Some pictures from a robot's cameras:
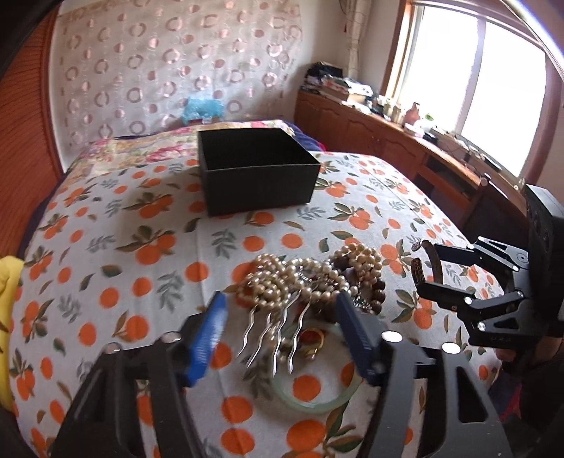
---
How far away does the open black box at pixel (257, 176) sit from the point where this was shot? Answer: about 20.9 centimeters
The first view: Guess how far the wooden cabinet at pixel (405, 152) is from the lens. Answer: about 114.1 centimeters
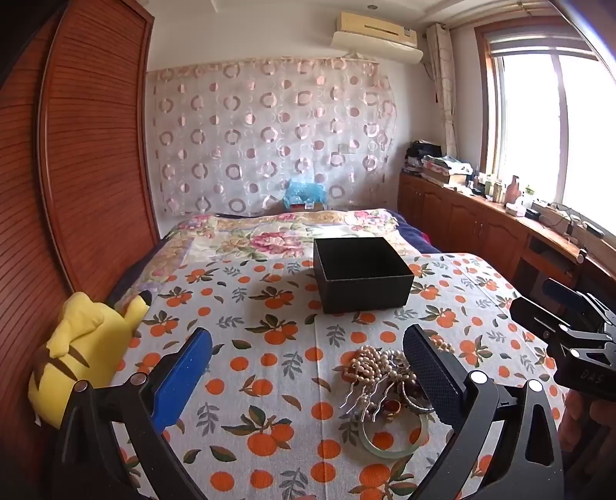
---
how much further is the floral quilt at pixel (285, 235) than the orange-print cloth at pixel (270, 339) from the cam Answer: about 100.1 centimeters
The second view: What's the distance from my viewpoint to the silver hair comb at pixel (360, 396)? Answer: about 19.4 centimeters
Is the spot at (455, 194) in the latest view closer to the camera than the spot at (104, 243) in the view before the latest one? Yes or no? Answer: no
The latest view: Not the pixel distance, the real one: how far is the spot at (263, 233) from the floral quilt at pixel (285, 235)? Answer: about 12.8 centimeters
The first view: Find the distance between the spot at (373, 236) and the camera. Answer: about 24.7 centimeters
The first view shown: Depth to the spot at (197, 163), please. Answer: about 30.1 centimeters
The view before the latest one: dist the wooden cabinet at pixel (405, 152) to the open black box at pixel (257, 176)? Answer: about 133.6 centimeters
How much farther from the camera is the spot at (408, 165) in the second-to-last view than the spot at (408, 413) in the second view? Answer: 97.0 centimeters
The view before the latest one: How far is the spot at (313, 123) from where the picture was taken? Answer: about 186.0 centimeters
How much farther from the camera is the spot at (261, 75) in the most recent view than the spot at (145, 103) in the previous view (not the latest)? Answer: 22.4 centimeters
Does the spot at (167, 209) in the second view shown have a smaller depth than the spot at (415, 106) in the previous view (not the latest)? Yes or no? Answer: no
